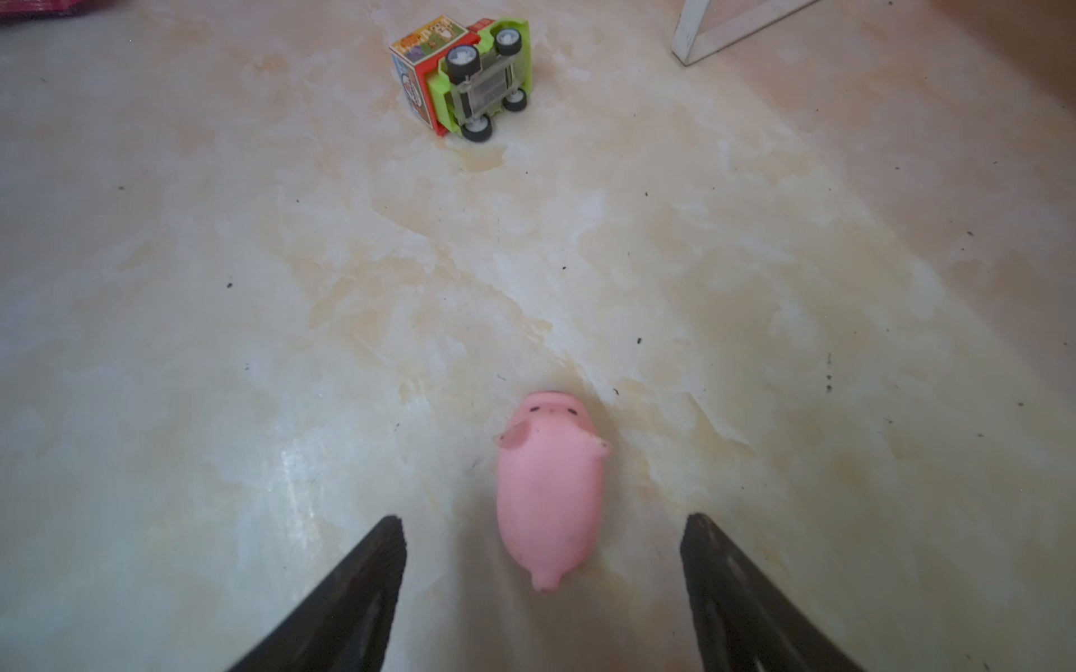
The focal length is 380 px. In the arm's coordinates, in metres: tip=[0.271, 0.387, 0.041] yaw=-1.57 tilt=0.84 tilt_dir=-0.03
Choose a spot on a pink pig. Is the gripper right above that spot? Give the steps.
Pink pig: pixel (548, 488)
Where the gripper would land: (541, 536)
Offset right in the image ≈ 0.001 m
Offset up in the image ≈ 0.011 m
Image right, in the arm's axes = (cos(yaw), sin(yaw)) = (cos(-1.57), sin(-1.57)) = (0.001, -1.000)
Image up, in the arm's axes = (-sin(yaw), cos(yaw)) = (1.000, 0.001)
Move = offset right * image right + offset up * image up = 0.001 * (0.001, -1.000) + 0.011 * (1.000, 0.001) = (0.011, -0.001) m
Goal = tip + move = (0.271, 0.387) + (0.011, -0.001) = (0.282, 0.386) m
Distance to move = sqrt(0.011^2 + (-0.001)^2) = 0.011 m
Lined up (within 0.02 m)? 0.011 < 0.02, so yes
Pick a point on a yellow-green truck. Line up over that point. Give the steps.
Yellow-green truck: pixel (466, 77)
Where the gripper would land: (541, 536)
Offset right in the image ≈ -0.031 m
Offset up in the image ≈ 0.148 m
Image right, in the arm's axes = (cos(yaw), sin(yaw)) = (cos(-1.57), sin(-1.57)) = (0.001, -1.000)
Image up, in the arm's axes = (-sin(yaw), cos(yaw)) = (1.000, 0.001)
Move = offset right * image right + offset up * image up = -0.031 * (0.001, -1.000) + 0.148 * (1.000, 0.001) = (0.148, 0.031) m
Goal = tip + move = (0.271, 0.387) + (0.148, 0.031) = (0.419, 0.418) m
Distance to move = sqrt(0.148^2 + 0.031^2) = 0.151 m
Lined up before moving (within 0.02 m)? 0.151 >= 0.02, so no
